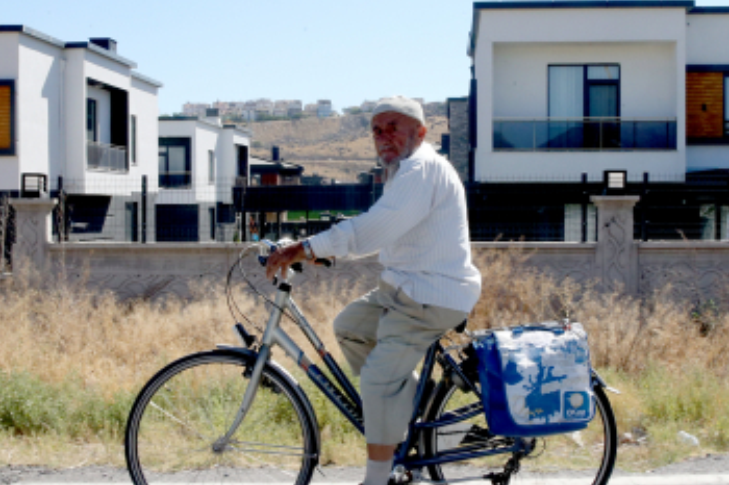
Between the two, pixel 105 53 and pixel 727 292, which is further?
pixel 105 53

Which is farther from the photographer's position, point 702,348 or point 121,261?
point 121,261

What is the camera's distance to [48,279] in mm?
12288

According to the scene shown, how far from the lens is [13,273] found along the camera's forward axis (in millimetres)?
11955

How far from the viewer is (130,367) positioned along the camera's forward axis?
26.2 ft

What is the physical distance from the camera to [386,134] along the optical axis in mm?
4037

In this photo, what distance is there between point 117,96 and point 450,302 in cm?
3218

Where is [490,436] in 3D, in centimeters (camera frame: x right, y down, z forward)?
(51, 79, 405)

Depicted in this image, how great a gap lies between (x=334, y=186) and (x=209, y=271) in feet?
24.3

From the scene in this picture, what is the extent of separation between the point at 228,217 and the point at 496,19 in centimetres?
1795

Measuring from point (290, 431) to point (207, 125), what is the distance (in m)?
41.9

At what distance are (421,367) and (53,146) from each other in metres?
27.6

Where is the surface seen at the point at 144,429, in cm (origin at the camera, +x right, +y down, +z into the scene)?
(-91, 78, 415)

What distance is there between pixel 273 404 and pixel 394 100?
1.34 metres

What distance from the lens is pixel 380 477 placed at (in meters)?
3.94

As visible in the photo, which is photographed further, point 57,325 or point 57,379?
point 57,325

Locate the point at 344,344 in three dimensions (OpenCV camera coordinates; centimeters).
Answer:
(-8, 43, 419)

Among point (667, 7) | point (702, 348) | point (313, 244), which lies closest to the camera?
point (313, 244)

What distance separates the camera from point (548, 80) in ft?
84.0

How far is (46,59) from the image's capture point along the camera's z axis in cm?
2931

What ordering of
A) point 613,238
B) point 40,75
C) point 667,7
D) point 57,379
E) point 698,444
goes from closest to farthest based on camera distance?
1. point 698,444
2. point 57,379
3. point 613,238
4. point 667,7
5. point 40,75

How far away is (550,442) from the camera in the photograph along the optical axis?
5.11m

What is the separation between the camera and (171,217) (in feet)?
131
